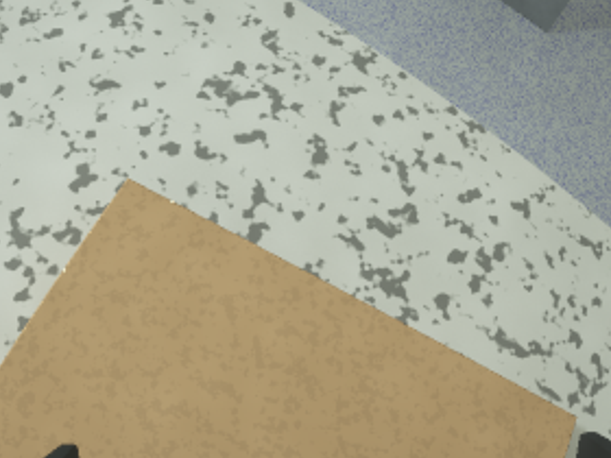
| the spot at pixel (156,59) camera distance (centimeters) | 29 |
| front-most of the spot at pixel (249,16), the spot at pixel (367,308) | spot at pixel (367,308) |
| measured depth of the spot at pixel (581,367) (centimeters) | 27 |
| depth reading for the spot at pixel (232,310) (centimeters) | 21 |
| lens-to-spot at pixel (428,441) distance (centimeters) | 21 |
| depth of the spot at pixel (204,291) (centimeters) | 21 |
